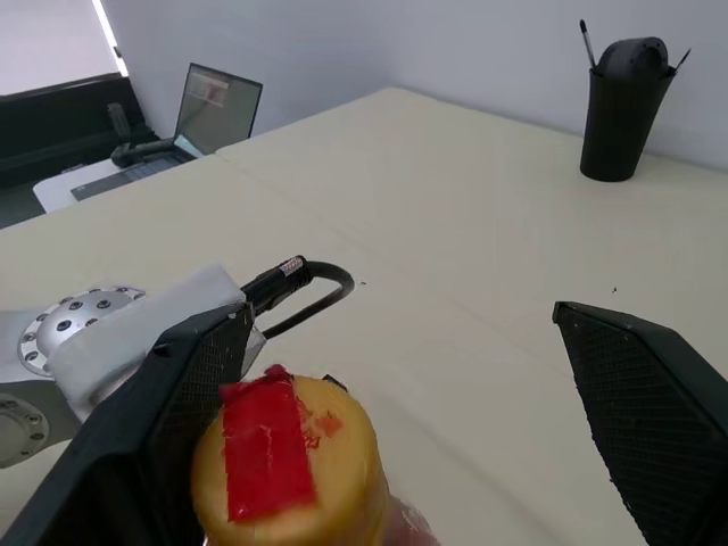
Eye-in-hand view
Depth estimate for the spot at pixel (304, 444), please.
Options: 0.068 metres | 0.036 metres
0.068 metres
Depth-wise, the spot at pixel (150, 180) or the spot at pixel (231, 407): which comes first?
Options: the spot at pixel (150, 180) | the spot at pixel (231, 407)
the spot at pixel (231, 407)
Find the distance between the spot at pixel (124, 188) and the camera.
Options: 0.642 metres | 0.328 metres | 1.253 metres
0.642 metres
